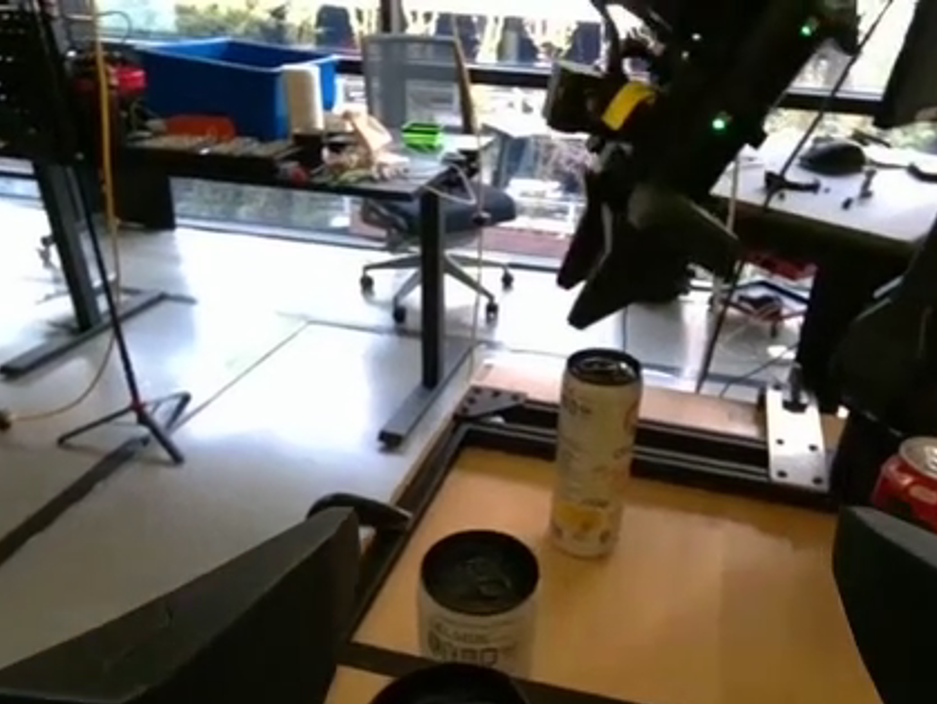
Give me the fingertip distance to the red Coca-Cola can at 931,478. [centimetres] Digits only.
44.6

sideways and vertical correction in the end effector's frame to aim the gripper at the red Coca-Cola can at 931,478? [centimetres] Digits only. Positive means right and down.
[25.7, 14.7]

